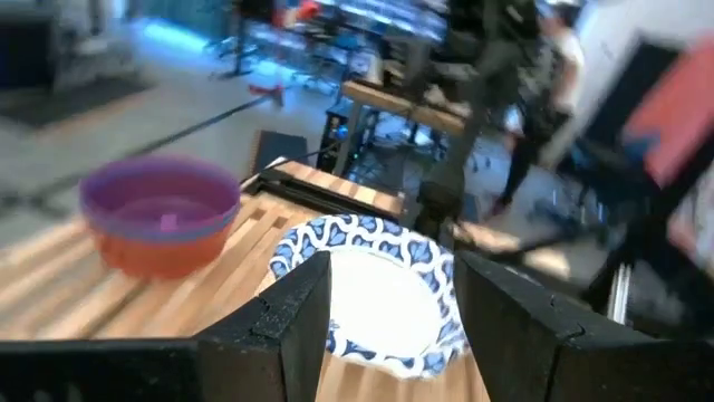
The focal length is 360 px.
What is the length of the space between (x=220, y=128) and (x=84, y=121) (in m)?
0.993

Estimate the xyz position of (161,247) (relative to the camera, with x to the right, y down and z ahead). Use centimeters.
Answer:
(-15.1, 3.2, 27.2)

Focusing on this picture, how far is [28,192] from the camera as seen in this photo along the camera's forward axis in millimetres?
1865

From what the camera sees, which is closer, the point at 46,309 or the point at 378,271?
the point at 46,309

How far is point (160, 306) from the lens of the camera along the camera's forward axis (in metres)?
0.279

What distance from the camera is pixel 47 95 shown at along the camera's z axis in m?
2.899

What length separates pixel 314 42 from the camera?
4675 millimetres

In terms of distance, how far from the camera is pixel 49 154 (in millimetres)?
2223

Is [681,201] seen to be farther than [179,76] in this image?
No

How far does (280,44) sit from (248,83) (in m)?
0.668

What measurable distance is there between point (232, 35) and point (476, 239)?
501.5 centimetres

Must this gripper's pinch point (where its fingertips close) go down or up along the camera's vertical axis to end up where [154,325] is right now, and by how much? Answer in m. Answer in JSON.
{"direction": "down", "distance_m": 0.072}

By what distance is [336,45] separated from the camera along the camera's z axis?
182.28 inches

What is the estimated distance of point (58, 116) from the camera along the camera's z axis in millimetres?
2647

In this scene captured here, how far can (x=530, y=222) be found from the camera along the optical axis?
329.4cm

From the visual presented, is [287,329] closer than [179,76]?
Yes

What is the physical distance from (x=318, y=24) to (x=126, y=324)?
493.7cm

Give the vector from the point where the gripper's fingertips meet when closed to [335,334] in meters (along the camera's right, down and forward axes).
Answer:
(-0.027, 0.068, 0.134)

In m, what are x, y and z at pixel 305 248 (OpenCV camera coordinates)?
(-0.050, 0.039, 0.325)

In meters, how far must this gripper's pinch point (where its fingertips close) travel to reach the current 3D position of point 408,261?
0.273

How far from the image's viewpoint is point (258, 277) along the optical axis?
1.127ft

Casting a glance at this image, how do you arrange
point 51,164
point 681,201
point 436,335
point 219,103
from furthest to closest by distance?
point 219,103, point 51,164, point 681,201, point 436,335

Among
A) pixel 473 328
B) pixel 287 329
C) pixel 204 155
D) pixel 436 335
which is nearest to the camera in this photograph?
pixel 287 329

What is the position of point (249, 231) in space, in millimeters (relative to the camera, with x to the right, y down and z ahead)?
(-120, 29, 390)

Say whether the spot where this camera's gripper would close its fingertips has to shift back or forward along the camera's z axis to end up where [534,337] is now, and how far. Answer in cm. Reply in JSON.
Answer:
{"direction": "back", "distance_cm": 4.4}

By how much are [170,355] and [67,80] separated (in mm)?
4336
